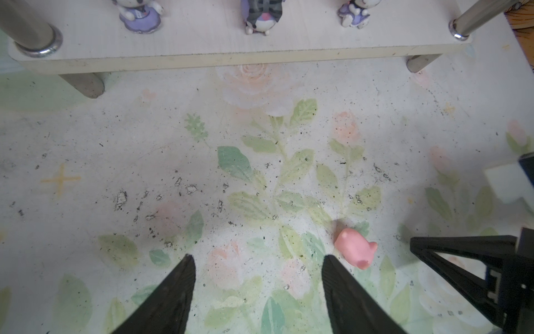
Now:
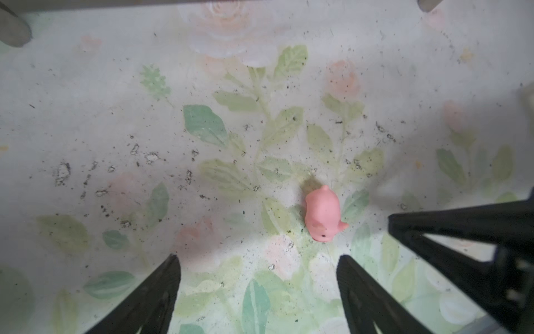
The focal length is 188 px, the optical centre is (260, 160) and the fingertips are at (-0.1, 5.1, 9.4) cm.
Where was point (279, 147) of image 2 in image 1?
[293, 183]
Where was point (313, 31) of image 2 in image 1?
[322, 88]
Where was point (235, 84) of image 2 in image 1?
[259, 129]
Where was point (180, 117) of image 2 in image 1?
[214, 155]
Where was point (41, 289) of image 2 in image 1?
[98, 297]
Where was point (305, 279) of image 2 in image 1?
[314, 299]
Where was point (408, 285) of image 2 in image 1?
[404, 309]
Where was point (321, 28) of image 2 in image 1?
[328, 85]
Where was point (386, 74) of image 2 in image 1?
[381, 123]
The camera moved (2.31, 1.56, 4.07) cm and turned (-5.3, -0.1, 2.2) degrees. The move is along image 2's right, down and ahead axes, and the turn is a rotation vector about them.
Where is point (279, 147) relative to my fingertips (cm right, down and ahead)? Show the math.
Same point in image 1: (293, 183)
Lens distortion: small, but non-square pixels can throw off triangulation
Depth by eye ≈ 19.3 cm
Right of the camera = (x − centre x) × depth / focal length = (279 − 260) × 19.3 / 188 = 2.0 cm
Down from the camera = (y − centre y) × depth / focal length = (147 − 160) × 19.3 / 188 = -1.3 cm
Offset = (right, down, depth) − fingertips = (2.0, -1.3, 19.3) − (-0.1, 5.1, 9.4) = (2.1, -6.4, 9.9) cm
Is that point where the fingertips would close? no
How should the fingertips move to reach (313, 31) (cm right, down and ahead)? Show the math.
Same point in image 1: (322, 88)
Lens distortion: small, but non-square pixels can throw off triangulation
Depth by eye ≈ 21.9 cm
Right of the camera ≈ 6.3 cm
Down from the camera ≈ -14.1 cm
Offset = (right, down, depth) − fingertips = (6.3, -14.1, 21.9) − (-0.1, 5.1, 9.4) = (6.4, -19.2, 12.5) cm
Is that point where the fingertips would close? no
